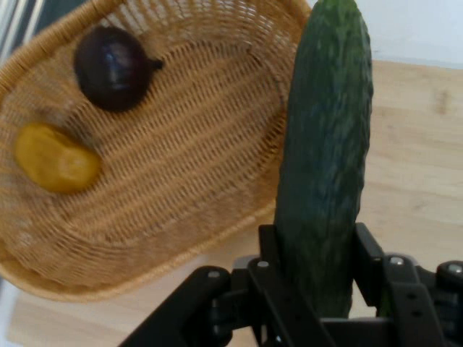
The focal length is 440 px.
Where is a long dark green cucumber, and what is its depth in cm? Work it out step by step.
Position in the image: (323, 144)
Edge pixels: (283, 152), (365, 161)
Apparent size = √((365 - 283)² + (161 - 152)²) = 82 px
True size ≈ 3.0 cm
Distance = focal length × true size / apparent size = 440 × 3.0 / 82 = 16.1 cm
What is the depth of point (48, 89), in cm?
46.6
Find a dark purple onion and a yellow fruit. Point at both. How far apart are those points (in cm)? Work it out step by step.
Dark purple onion: pixel (113, 67), depth ≈ 39.9 cm
Yellow fruit: pixel (56, 160), depth ≈ 42.0 cm
Offset in the image plane ≈ 10.2 cm
Depth offset = 42.0 - 39.9 = 2.1 cm
Total distance = √(offset in the image plane² + depth offset²) = √(10.2² + 2.1²) = 10.4 cm
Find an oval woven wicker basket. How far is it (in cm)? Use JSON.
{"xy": [195, 167], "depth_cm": 43.8}
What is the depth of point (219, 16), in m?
0.445
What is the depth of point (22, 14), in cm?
58.3
